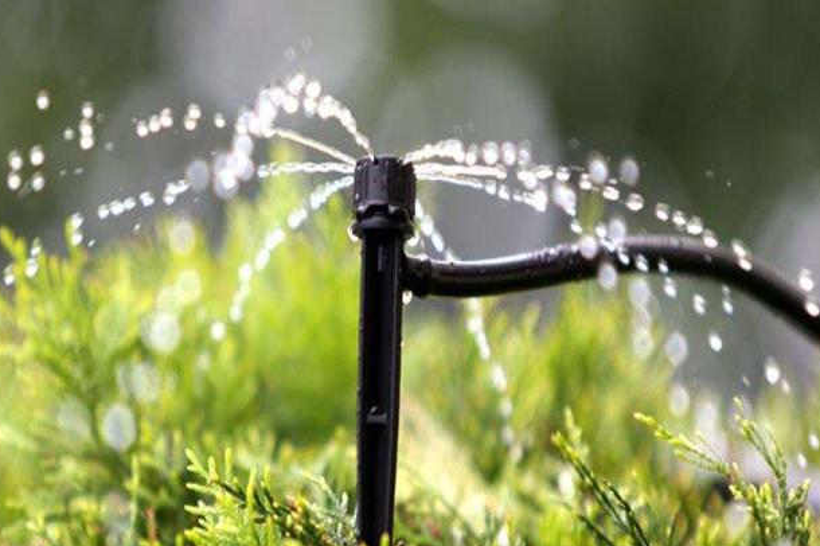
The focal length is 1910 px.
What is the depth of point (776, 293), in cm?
39.9
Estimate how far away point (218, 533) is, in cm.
34.5
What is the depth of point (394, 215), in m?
0.354
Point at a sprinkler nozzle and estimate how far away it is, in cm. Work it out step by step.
Location: (383, 194)
Edge pixels: (382, 156), (386, 226)
Span in pixels = √((386 - 382)² + (226 - 156)²) = 70 px
Physical span ≈ 1.3 cm
Depth = focal length × physical span / span in pixels = 1910 × 1.3 / 70 = 35.5 cm
